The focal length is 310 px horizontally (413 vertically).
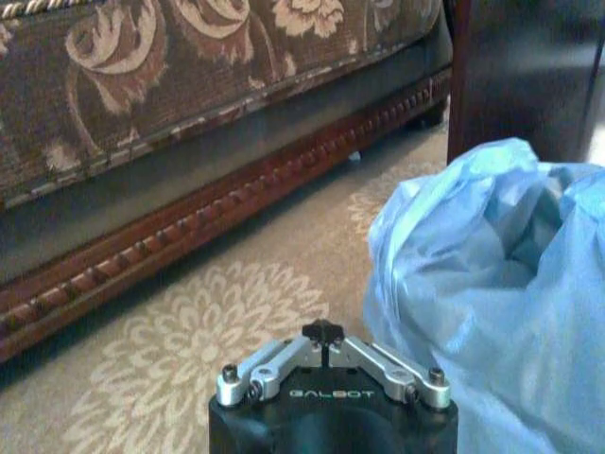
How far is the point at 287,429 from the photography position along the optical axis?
0.387 ft

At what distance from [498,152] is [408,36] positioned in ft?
2.294

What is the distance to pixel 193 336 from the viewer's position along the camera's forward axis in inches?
22.23

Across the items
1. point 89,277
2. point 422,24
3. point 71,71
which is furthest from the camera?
point 422,24

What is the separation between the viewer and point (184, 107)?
504 mm

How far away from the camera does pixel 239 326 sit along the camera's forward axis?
568mm

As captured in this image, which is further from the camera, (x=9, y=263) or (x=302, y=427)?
(x=9, y=263)

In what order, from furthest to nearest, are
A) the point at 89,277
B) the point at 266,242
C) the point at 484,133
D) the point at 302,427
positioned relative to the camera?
1. the point at 266,242
2. the point at 484,133
3. the point at 89,277
4. the point at 302,427

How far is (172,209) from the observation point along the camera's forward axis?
1.963ft

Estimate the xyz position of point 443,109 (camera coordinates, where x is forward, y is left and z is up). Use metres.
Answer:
(1.220, -0.543, 0.361)

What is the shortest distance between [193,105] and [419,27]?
0.688m

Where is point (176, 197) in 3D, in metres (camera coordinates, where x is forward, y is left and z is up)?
(0.605, 0.257, 0.049)

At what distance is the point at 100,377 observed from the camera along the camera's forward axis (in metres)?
0.525

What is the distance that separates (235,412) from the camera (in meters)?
0.126

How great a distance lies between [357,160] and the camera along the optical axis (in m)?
1.061

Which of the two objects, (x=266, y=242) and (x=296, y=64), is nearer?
(x=296, y=64)

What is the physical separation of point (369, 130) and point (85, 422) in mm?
829

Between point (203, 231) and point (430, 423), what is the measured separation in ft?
1.936

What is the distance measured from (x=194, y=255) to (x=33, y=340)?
0.313m

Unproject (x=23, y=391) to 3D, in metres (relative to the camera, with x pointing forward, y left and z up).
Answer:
(0.529, 0.489, -0.207)

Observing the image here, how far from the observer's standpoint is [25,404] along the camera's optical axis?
0.511m

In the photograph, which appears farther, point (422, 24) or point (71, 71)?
point (422, 24)

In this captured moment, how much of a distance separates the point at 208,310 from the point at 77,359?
0.239 meters
